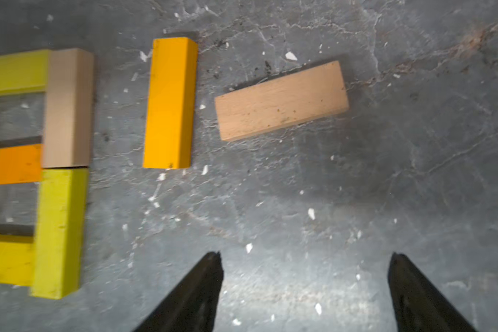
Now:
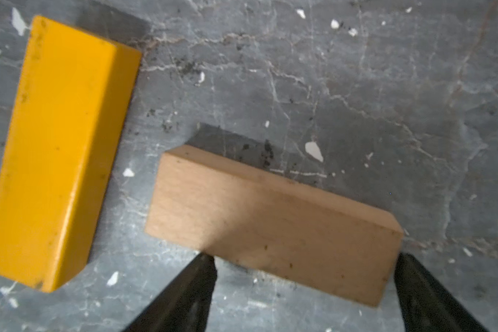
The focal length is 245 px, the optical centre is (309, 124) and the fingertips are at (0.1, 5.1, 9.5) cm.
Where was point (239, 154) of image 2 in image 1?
[254, 74]
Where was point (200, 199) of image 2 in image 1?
[240, 105]
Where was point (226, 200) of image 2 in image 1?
[251, 99]
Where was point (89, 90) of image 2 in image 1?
[180, 61]
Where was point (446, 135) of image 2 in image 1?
[356, 18]
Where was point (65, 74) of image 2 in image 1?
[169, 58]
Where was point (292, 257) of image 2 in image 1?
[293, 107]
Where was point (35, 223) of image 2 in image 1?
[165, 134]
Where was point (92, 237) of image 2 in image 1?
[190, 148]
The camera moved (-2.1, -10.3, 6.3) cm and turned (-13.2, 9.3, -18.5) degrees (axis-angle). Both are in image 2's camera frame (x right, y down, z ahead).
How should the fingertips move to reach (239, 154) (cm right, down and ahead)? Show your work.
In image 1: (254, 74)
Lens distortion: small
Without the rotation = (254, 74) rotated by (13.2, -9.3, 18.5) degrees = (235, -17)
Shift in y = -17 − 154 = -171 px
Pixels from centre = -17 − 124 = -141 px
Depth = (focal length × move down − pixels from centre × move ahead) ÷ shift = (245 × (-10.3) − (-141) × 6.3) ÷ (-171) = (-2523.5 − (-888.3)) ÷ (-171) = -1635.2 ÷ (-171) = 9.6 cm
Right of the camera = (x − centre x) × depth ÷ focal length = (239 − 309) × 9.6 ÷ 245 = -2.7 cm
Down from the camera = (y − centre y) × depth ÷ focal length = (154 − 124) × 9.6 ÷ 245 = 1.2 cm
From the fingertips = (right, down, depth) − fingertips = (-2.7, 1.2, 9.6) − (0.1, 5.1, 9.5) = (-2.8, -3.9, 0.1) cm
If I closed now, would that point be between the fingertips? no
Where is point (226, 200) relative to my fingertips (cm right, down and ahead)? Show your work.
In image 1: (251, 99)
Lens distortion: small
Without the rotation = (251, 99) rotated by (13.2, -9.3, 18.5) degrees = (225, 11)
Shift in y = 11 − 200 = -189 px
Pixels from centre = 11 − 124 = -113 px
Depth = (focal length × move down − pixels from centre × move ahead) ÷ shift = (245 × (-10.3) − (-113) × 6.3) ÷ (-189) = (-2523.5 − (-711.9)) ÷ (-189) = -1811.6 ÷ (-189) = 9.6 cm
Right of the camera ≈ -3.2 cm
Down from the camera ≈ 2.8 cm
From the fingertips = (right, down, depth) − fingertips = (-3.2, 2.8, 9.6) − (0.1, 5.1, 9.5) = (-3.3, -2.3, 0.1) cm
If I closed now, would that point be between the fingertips? no
